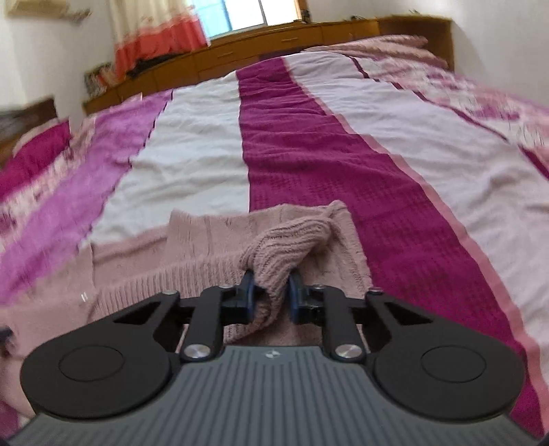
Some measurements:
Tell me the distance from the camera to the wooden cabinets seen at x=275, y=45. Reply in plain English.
About 191.1 centimetres from the camera.

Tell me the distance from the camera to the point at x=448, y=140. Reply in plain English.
About 28.7 centimetres from the camera.

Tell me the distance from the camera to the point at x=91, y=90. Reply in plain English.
About 190.0 centimetres from the camera.

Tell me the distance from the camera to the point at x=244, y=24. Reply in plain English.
About 217.0 centimetres from the camera.

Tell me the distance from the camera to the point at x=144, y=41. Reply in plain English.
About 175.5 centimetres from the camera.

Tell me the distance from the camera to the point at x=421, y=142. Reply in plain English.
About 30.1 centimetres from the camera.

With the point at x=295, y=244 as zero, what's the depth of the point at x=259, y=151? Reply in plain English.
The point at x=259, y=151 is farther by 25.1 centimetres.

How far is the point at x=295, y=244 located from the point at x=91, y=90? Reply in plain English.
287.2 centimetres

